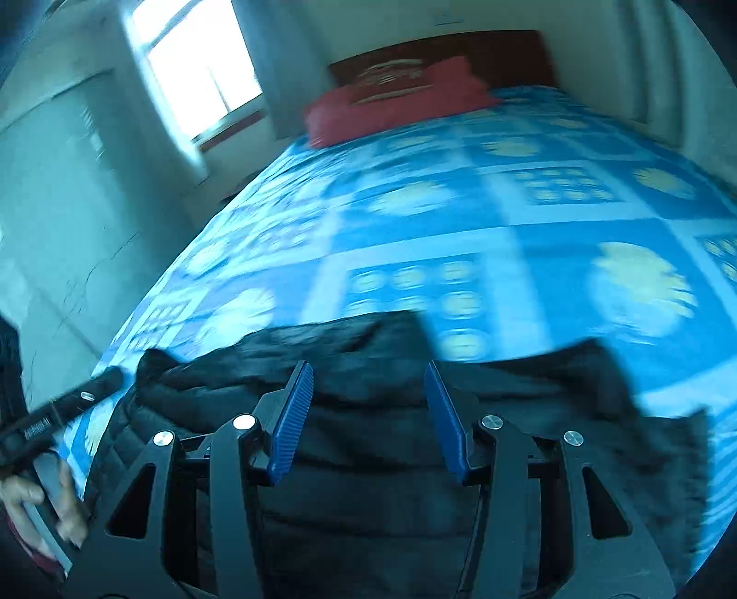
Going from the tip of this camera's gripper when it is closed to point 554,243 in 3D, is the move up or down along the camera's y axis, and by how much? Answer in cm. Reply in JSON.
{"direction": "up", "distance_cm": 9.7}

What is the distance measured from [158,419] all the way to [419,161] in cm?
61.6

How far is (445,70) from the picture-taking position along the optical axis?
87.5cm

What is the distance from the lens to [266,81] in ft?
3.601

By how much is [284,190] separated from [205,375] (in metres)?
0.629

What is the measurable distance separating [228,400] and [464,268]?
9.80 inches

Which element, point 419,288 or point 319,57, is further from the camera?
point 319,57

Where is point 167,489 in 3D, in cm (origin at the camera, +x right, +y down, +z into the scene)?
(-4.7, 4.4, 4.2)

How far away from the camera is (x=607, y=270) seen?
8.12 inches

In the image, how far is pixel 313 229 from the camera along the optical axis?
0.461m

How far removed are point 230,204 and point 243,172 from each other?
3.283ft

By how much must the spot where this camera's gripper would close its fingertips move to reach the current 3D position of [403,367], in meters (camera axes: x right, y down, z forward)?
(0.022, 0.009, 0.054)

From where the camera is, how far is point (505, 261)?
0.265m

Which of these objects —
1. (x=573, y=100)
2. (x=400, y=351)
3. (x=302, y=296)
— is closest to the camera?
(x=400, y=351)

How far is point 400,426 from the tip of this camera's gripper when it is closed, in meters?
0.050

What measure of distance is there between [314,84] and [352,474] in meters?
1.592

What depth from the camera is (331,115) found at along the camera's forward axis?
3.282ft

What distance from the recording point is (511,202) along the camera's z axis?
1.086 feet

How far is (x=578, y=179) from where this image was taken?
32.1cm

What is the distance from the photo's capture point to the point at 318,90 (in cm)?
116.3

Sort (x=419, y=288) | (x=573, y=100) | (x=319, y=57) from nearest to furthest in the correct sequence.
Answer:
(x=419, y=288) → (x=573, y=100) → (x=319, y=57)

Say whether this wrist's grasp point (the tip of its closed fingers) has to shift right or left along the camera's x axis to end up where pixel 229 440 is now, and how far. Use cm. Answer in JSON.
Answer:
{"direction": "left", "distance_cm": 3.8}

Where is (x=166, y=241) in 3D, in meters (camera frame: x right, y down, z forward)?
(-1.630, -0.463, 1.825)

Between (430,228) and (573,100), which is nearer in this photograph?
(430,228)

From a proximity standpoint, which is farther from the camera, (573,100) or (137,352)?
(573,100)

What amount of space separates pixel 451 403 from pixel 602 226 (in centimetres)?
32.0

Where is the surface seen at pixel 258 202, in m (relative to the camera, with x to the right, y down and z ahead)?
(-0.316, -0.277, 0.736)
